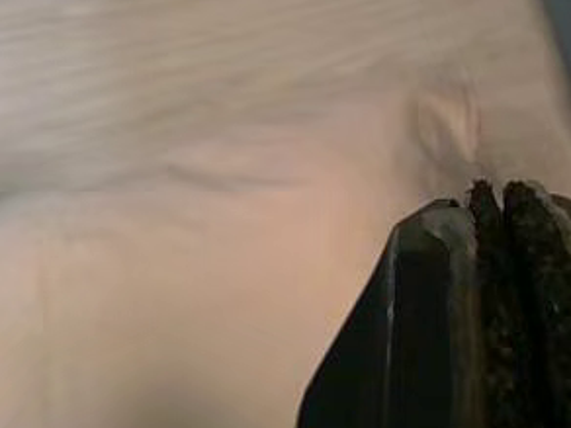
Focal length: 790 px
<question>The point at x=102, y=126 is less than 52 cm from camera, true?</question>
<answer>Nope</answer>
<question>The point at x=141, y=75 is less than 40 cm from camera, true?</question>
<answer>Nope</answer>
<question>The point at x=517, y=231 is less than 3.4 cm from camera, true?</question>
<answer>Nope</answer>
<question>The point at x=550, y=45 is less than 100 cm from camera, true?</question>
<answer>Yep</answer>
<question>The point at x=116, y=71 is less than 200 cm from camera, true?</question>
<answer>Yep</answer>
